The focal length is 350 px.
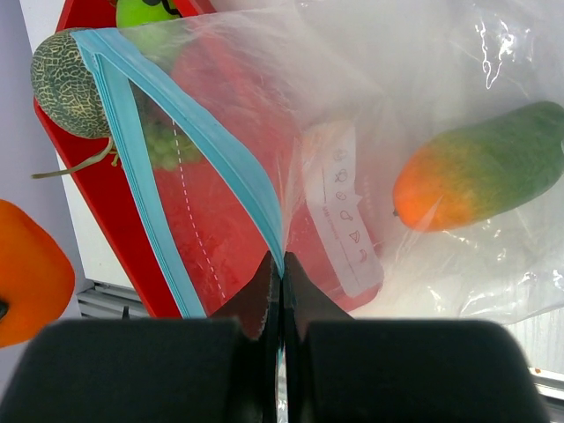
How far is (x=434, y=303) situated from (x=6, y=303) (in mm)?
308

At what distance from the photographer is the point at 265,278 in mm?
110

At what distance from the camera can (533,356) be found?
10.98 inches

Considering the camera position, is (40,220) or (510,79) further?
(40,220)

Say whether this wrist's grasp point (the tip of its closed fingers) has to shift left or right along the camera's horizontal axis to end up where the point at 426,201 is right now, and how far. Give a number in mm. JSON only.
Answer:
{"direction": "right", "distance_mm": 104}

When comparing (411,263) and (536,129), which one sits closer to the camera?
(536,129)

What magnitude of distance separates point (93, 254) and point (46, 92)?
368 mm

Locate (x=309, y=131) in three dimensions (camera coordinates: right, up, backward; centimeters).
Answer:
(2.2, 7.5, -31.0)

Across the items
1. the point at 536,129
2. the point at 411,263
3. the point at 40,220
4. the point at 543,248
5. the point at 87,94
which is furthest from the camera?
the point at 40,220

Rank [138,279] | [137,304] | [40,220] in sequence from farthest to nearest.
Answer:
1. [40,220]
2. [137,304]
3. [138,279]

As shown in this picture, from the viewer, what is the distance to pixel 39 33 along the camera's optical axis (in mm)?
561

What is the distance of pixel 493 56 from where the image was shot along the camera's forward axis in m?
0.249

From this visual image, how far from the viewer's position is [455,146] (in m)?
0.247

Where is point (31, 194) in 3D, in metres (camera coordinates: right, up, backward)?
(-0.468, 0.039, -0.628)

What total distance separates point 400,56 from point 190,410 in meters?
0.312

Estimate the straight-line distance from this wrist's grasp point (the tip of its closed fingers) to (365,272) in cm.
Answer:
17.3

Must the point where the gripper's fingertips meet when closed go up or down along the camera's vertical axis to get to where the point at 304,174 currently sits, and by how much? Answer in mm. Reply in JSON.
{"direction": "up", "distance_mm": 56}

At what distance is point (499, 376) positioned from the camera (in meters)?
0.031

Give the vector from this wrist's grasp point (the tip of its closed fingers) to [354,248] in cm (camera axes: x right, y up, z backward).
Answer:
(6.3, -1.0, -15.6)

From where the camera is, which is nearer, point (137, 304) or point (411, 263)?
point (411, 263)

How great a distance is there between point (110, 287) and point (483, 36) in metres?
0.656

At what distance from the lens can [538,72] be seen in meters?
0.237

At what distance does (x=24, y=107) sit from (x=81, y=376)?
0.770 meters

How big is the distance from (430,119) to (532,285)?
0.507ft

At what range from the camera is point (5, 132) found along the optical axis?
595 mm

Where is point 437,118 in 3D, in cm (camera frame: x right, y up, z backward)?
(12.4, 7.9, -28.0)

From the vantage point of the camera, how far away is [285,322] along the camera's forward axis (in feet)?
0.267
